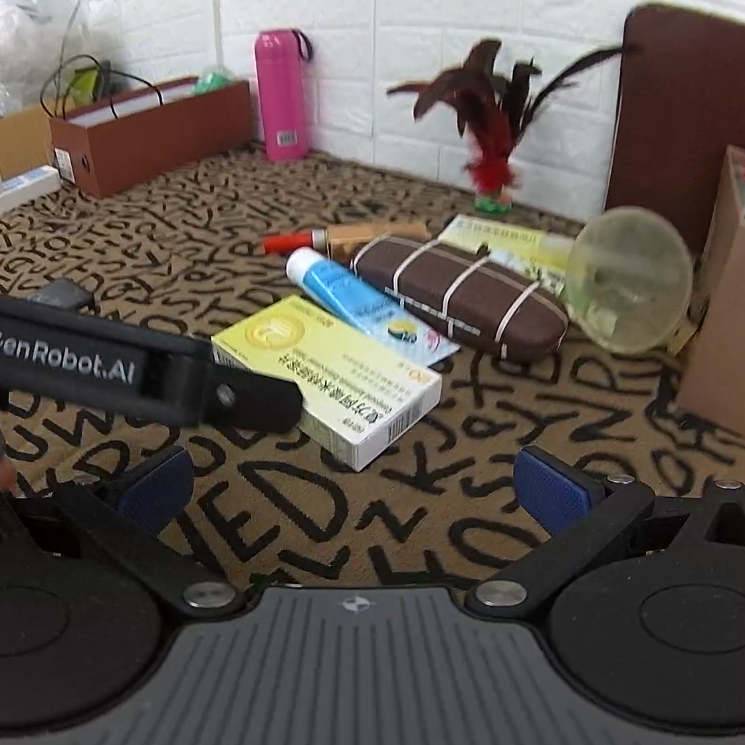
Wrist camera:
Q1. Could you figure out which of the letter-patterned bench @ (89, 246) and the brown case is farther away?
A1. the letter-patterned bench

Q2. check: width of the brown case < 3 centimeters? Reply YES or NO.
A2. NO

Q3. If you stretched a string from the brown case @ (458, 296) straight to the letter-patterned bench, how long would it be?
A3. 38.3 centimeters

